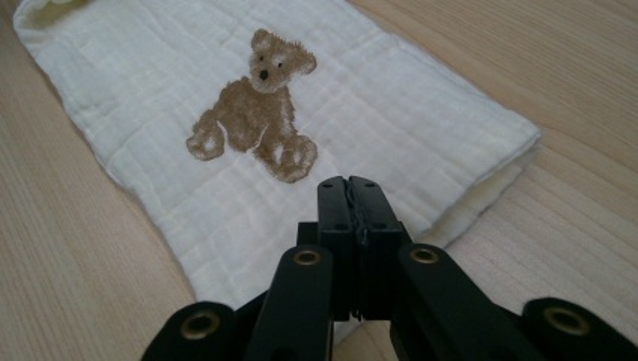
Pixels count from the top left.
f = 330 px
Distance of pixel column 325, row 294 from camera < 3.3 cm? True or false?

False

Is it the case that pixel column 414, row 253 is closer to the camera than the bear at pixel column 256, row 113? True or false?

True

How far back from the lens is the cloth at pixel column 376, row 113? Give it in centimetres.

15.2 cm or so.

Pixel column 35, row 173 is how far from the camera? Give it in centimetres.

It's 15.7 cm away.

